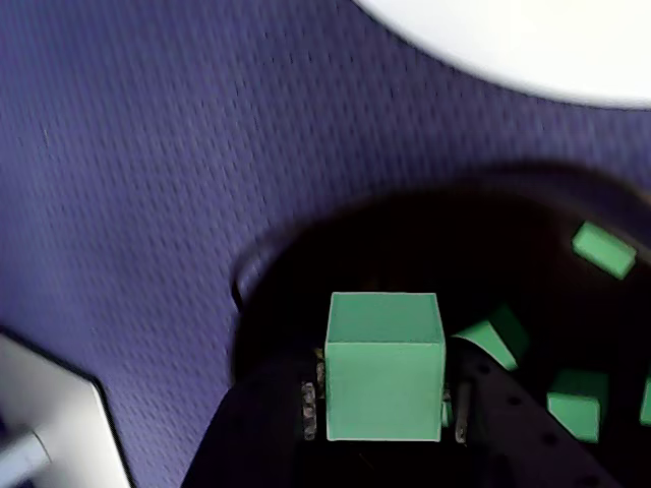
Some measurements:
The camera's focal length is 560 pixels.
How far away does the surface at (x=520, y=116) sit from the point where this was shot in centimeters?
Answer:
20.2 cm
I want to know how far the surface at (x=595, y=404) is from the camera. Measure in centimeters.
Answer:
19.7 cm
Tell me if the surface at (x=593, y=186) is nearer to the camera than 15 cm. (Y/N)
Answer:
N
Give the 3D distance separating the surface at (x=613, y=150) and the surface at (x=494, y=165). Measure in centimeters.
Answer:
4.9 cm
